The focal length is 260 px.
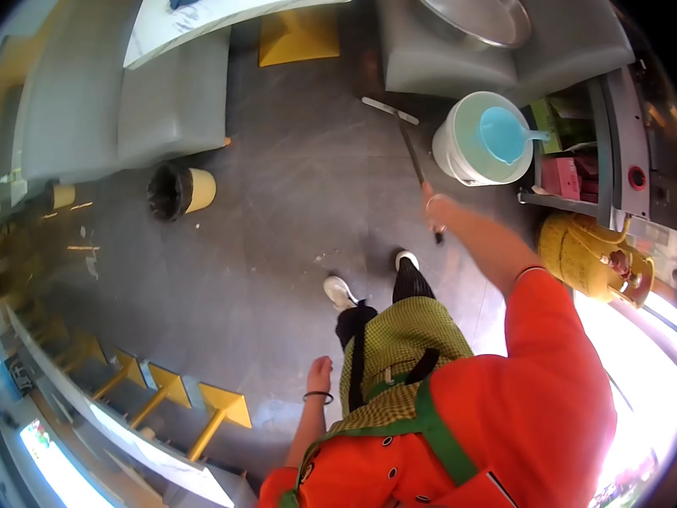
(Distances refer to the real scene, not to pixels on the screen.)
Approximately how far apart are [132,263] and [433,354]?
5.931ft

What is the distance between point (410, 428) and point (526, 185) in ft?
3.749

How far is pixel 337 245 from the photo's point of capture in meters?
1.152

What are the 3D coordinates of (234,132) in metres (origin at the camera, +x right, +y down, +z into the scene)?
(-0.481, -0.580, 1.063)

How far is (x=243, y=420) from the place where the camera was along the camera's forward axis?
4.897ft

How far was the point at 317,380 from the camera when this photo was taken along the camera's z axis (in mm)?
528

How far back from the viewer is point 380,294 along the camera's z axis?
1173mm

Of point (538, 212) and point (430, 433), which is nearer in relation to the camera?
point (430, 433)

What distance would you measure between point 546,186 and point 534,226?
0.712 feet

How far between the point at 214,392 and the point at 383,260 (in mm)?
1427

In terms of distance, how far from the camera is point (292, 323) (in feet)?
4.236

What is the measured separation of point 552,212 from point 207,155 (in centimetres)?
163.8

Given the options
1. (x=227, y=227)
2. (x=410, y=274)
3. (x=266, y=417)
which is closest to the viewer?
(x=410, y=274)

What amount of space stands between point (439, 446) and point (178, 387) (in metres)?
2.007

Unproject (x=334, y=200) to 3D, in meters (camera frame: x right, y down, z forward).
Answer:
(-0.017, -0.231, 1.098)

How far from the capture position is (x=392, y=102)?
3.175 feet

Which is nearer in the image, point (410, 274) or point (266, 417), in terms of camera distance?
point (410, 274)

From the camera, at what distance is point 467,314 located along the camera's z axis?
1.135 meters

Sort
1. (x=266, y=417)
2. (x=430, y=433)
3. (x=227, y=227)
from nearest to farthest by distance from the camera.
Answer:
1. (x=430, y=433)
2. (x=227, y=227)
3. (x=266, y=417)

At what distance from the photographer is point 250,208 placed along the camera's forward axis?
1.171 meters

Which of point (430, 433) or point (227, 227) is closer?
point (430, 433)

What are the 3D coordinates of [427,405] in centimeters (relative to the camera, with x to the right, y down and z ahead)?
(9.1, 14.8, 21.5)

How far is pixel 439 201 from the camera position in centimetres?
44.0
